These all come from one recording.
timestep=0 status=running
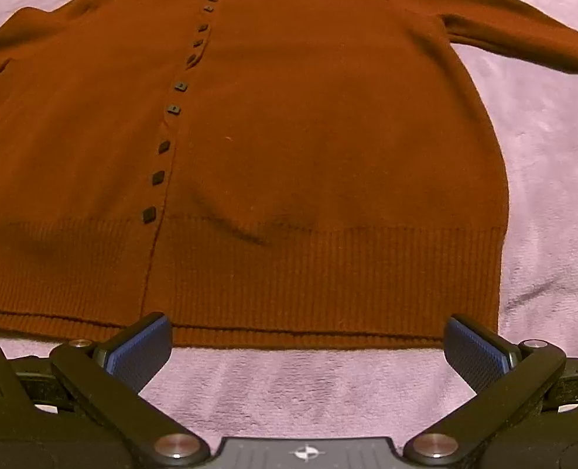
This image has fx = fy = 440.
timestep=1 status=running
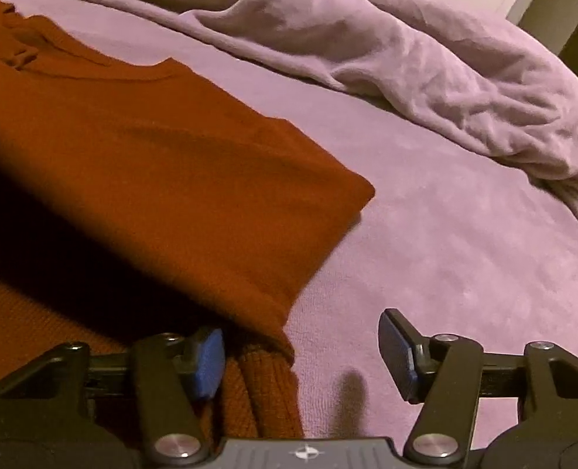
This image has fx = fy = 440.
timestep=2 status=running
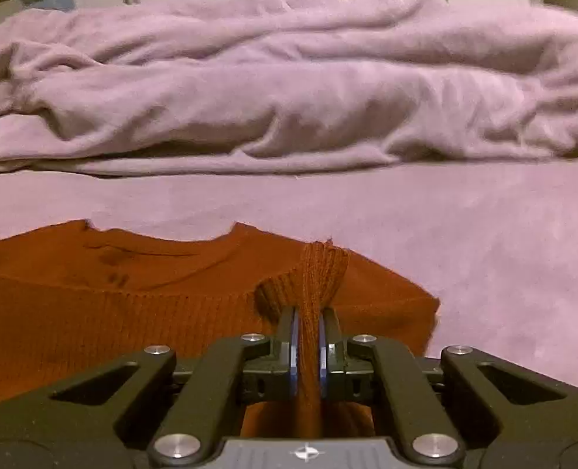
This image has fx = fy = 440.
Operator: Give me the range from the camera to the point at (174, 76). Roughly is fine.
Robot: About 55 cm
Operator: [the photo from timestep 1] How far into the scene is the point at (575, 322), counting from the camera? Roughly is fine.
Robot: About 29 cm
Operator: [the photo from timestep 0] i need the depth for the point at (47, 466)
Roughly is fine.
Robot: About 5 cm
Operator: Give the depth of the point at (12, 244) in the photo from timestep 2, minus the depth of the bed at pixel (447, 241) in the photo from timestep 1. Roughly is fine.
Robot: 11 cm
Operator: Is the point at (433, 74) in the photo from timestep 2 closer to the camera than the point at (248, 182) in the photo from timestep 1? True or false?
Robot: False
